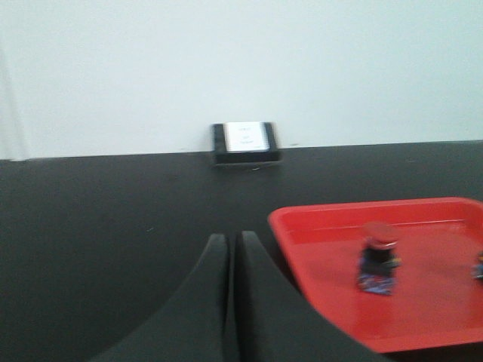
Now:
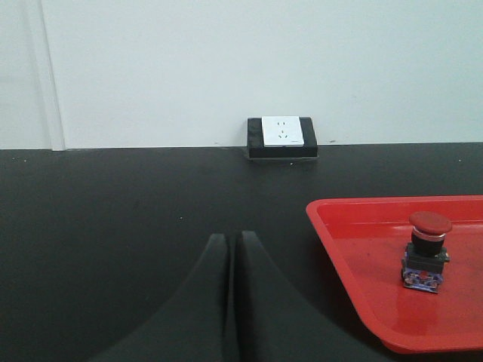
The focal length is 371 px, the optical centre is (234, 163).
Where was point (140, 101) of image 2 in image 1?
[103, 108]
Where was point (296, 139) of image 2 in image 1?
[258, 145]
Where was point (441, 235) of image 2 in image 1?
[392, 243]
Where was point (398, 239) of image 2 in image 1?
[354, 244]
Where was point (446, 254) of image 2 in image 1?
[398, 259]
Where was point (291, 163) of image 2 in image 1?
[255, 168]
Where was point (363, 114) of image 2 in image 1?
[323, 118]
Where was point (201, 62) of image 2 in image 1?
[165, 69]
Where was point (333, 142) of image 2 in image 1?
[295, 145]
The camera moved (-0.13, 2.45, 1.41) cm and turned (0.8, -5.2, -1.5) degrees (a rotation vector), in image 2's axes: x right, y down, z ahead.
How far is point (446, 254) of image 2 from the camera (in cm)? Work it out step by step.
Same point in image 1: (398, 259)
Lens distortion: small
Corrected for the turn = (398, 259) rotated by (-0.8, 5.2, 1.5) degrees = (438, 274)
Shift in y = 274 - 254 = 20 px
Pixels from centre = 274 - 163 = 111 px
Depth = (focal length * move down - pixels from centre * move ahead) / shift = (371 * 2.45 - 111 * 1.41) / 20 = (908.95 - 156.51) / 20 = 752.44 / 20 = 37.6 cm
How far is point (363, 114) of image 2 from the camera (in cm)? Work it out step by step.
Same point in image 1: (323, 118)
Lens distortion: small
Corrected for the turn = (323, 118) rotated by (-0.8, 5.2, 1.5) degrees = (360, 125)
Shift in y = 125 - 114 = 11 px
Pixels from centre = 125 - 163 = -38 px
Depth = (focal length * move down - pixels from centre * move ahead) / shift = (371 * 2.45 - (-38) * 1.41) / 11 = (908.95 - (-53.58)) / 11 = 962.53 / 11 = 87.5 cm
